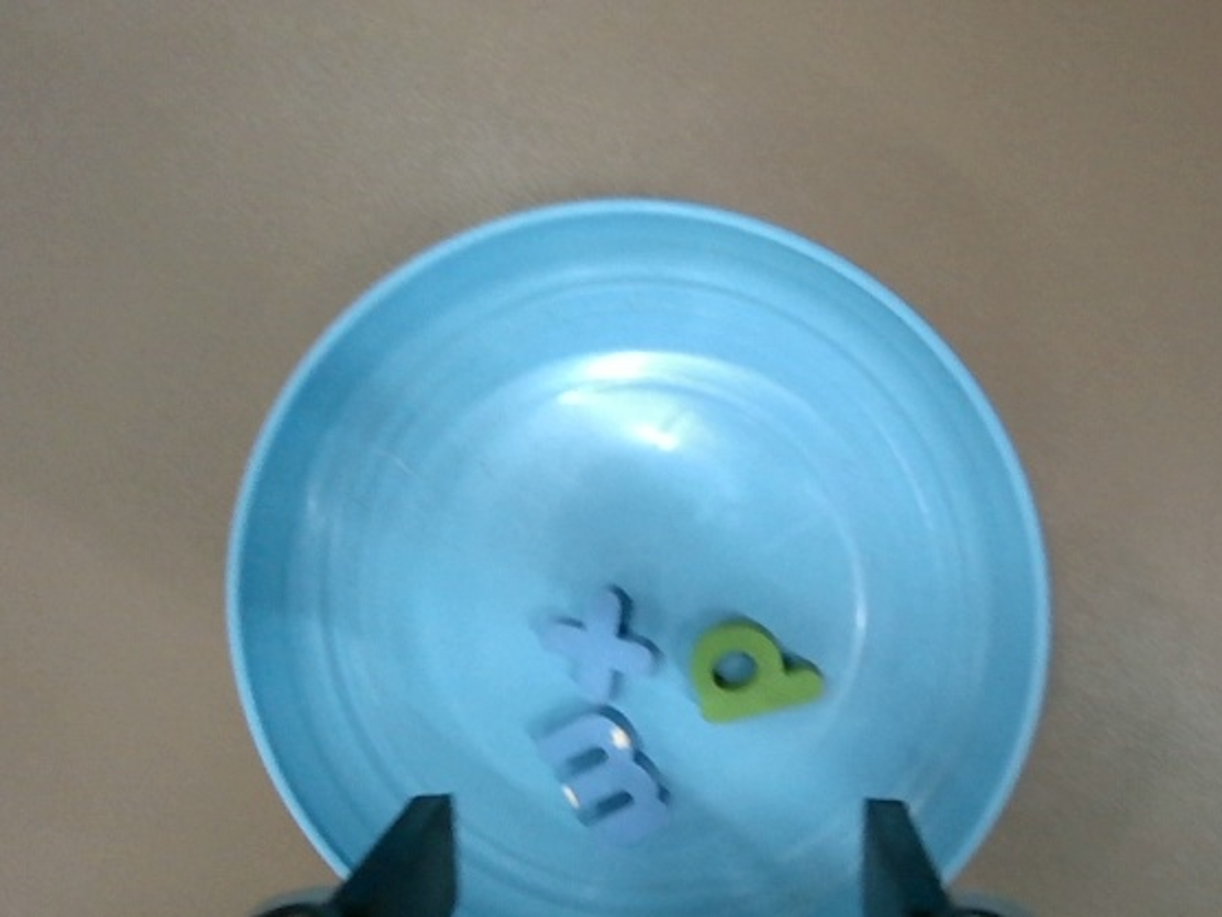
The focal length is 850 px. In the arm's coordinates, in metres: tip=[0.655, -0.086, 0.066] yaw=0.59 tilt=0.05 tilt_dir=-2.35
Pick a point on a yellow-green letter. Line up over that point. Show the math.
Yellow-green letter: at (754, 676)
Where the gripper would land: (683, 746)
Offset right in the image: about 0.019 m
Offset up in the image: about 0.020 m
Image right, in the arm's axes = (cos(yaw), sin(yaw)) = (cos(0.59), sin(0.59)) = (0.831, 0.556)
Image up, in the arm's axes = (-sin(yaw), cos(yaw)) = (-0.556, 0.831)
Move = offset right * image right + offset up * image up = 0.019 * (0.831, 0.556) + 0.020 * (-0.556, 0.831) = (0.005, 0.027) m
Goal = tip + move = (0.655, -0.086) + (0.005, 0.027) = (0.660, -0.059) m
Length of the move = sqrt(0.005^2 + 0.027^2) = 0.027 m
Lined up before moving (within 0.02 m)? 0.027 >= 0.02, so no
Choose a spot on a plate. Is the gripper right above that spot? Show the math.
Plate: at (638, 234)
Where the gripper would land: (683, 746)
Offset right in the image: about -0.006 m
Offset up in the image: about 0.129 m
Image right, in the arm's axes = (cos(yaw), sin(yaw)) = (cos(0.59), sin(0.59)) = (0.831, 0.556)
Image up, in the arm's axes = (-sin(yaw), cos(yaw)) = (-0.556, 0.831)
Move = offset right * image right + offset up * image up = -0.006 * (0.831, 0.556) + 0.129 * (-0.556, 0.831) = (-0.077, 0.104) m
Goal = tip + move = (0.655, -0.086) + (-0.077, 0.104) = (0.578, 0.018) m
Length of the move = sqrt((-0.077)^2 + 0.104^2) = 0.129 m
Lined up (within 0.02 m)? 0.129 >= 0.02, so no
